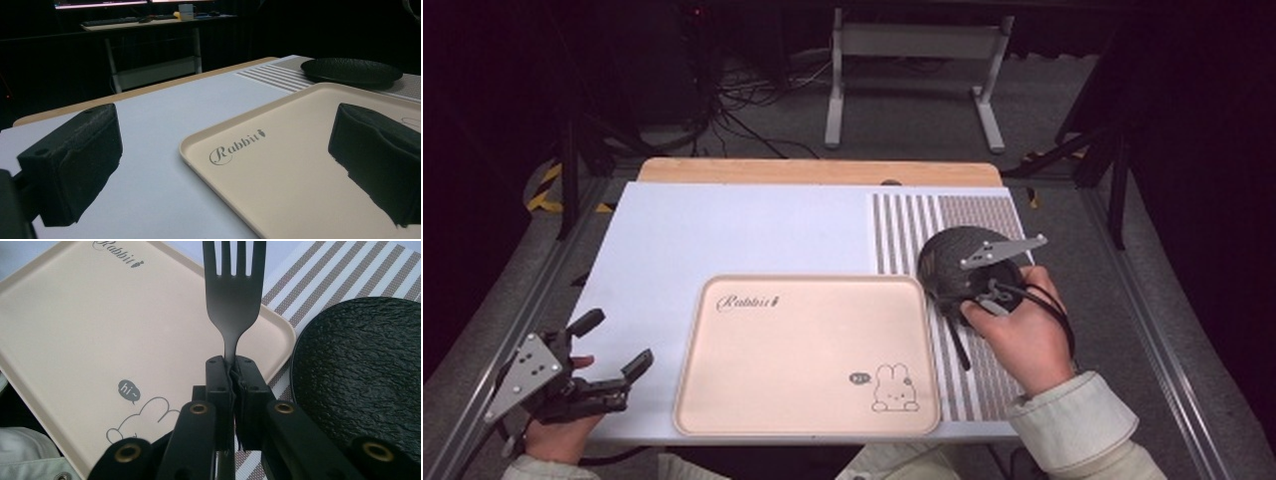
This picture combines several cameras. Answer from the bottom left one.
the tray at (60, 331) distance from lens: 0.285 meters.
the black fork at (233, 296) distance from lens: 0.100 meters.
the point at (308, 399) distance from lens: 0.213 meters.
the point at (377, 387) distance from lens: 0.221 meters.
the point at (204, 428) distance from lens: 0.062 meters.
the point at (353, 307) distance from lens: 0.245 meters.
